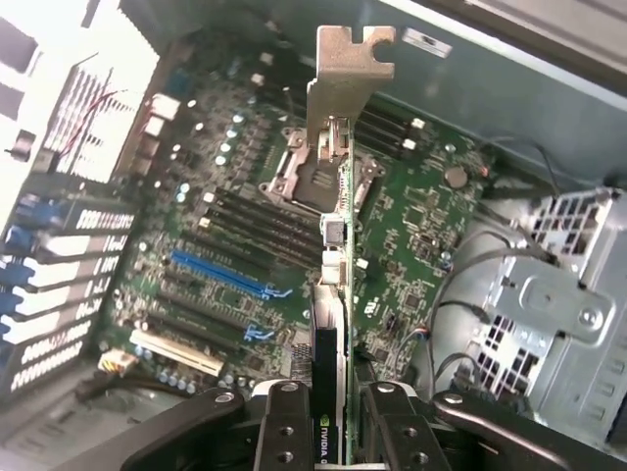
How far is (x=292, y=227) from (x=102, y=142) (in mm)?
167

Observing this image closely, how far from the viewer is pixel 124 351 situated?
0.36 meters

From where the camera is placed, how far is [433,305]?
36.0 cm

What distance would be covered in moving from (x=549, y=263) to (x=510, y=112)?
12.3 cm

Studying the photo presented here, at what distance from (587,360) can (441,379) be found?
0.394ft

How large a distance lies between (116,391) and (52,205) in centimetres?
17.0

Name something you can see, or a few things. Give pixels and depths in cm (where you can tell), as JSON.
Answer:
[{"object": "drive cage", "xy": [549, 305], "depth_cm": 28.5}, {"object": "gpu", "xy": [333, 293]}, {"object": "motherboard", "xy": [422, 221], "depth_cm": 36.2}]

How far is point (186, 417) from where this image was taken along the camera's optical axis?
0.291 ft

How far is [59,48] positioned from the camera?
210mm

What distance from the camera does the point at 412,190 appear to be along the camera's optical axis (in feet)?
1.18

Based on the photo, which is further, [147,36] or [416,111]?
[416,111]

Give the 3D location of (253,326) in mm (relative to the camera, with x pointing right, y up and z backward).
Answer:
(-55, -80, -358)

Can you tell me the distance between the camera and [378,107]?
355 mm

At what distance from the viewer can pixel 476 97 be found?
289 millimetres

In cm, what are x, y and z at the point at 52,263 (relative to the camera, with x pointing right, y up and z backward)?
(-17.4, -1.6, -25.5)

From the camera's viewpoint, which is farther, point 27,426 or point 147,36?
point 147,36

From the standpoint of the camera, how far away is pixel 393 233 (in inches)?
14.22

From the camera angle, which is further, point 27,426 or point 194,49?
point 194,49
